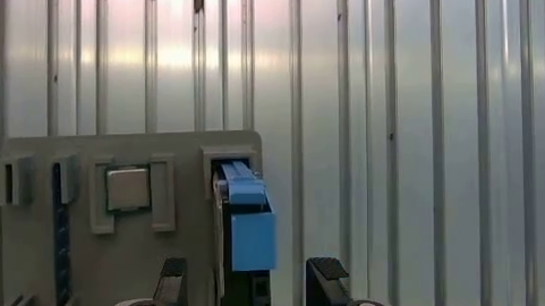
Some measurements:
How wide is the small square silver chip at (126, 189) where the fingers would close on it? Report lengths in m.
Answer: 0.032 metres
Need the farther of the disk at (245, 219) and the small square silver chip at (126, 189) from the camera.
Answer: The small square silver chip
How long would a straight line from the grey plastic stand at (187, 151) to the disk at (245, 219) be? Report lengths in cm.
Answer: 15.5 centimetres
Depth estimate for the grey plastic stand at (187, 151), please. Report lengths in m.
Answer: 0.357 metres
